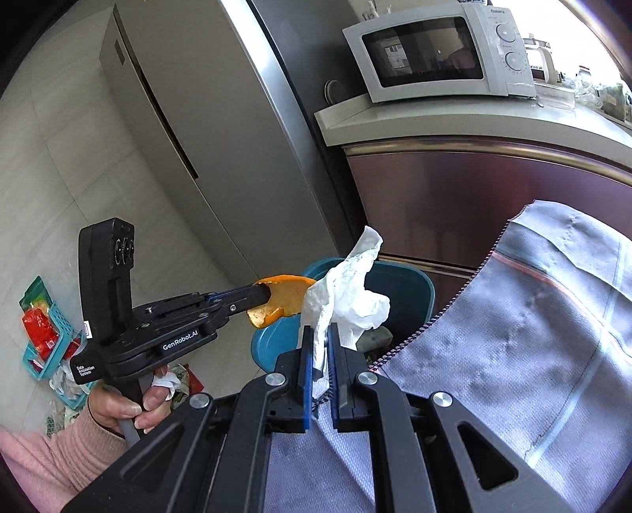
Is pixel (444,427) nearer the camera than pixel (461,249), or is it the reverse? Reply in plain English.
Between pixel (461,249) and pixel (444,427), the nearer to the camera turns out to be pixel (444,427).

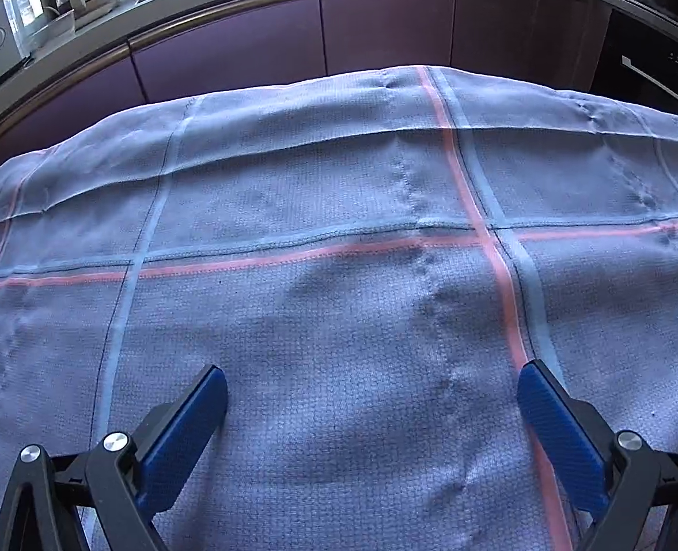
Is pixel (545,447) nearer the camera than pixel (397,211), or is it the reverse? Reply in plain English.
Between pixel (397,211) and pixel (545,447), the nearer to the camera turns out to be pixel (545,447).

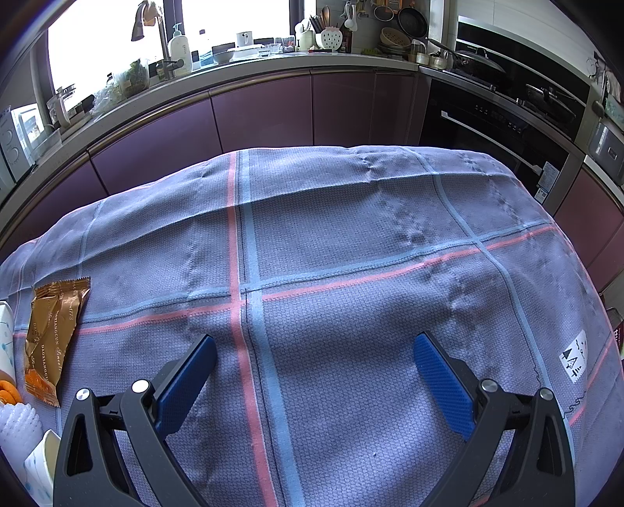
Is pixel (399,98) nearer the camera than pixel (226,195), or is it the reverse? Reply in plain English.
Between pixel (226,195) and pixel (399,98), the nearer to the camera turns out to be pixel (226,195).

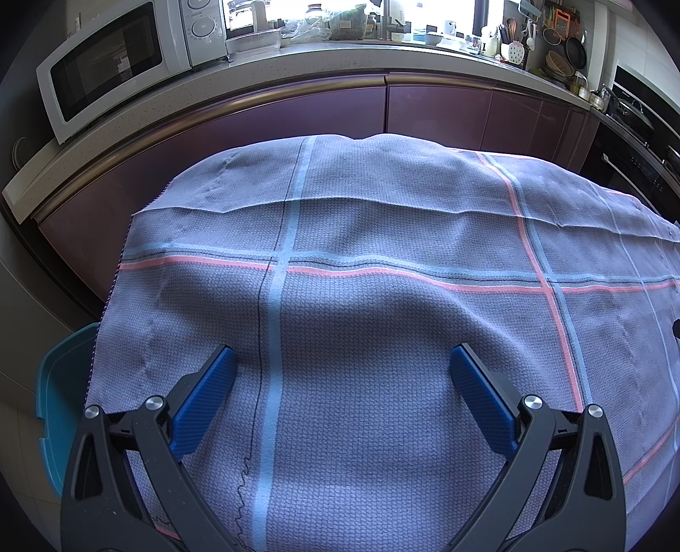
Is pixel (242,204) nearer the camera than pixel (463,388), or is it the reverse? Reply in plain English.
Between pixel (463,388) and pixel (242,204), the nearer to the camera turns out to be pixel (463,388).

